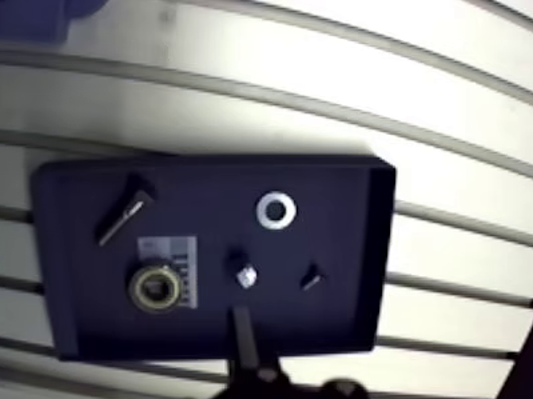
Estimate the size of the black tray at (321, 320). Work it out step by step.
Physical span ≈ 21.1 cm
Edge pixels: (40, 260), (386, 253)
Apparent span = √((386 − 40)² + (260 − 253)²) = 346 px
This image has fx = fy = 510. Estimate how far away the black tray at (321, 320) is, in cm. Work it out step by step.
Distance from the camera = focal length × physical span / apparent span = 510 × 21.1 / 346 = 31.1 cm
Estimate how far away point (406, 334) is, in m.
0.35
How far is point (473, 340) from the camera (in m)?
0.36
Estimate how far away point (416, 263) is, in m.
0.33
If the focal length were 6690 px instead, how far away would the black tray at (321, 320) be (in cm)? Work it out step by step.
Distance from the camera = focal length × physical span / apparent span = 6690 × 21.1 / 346 = 408.0 cm
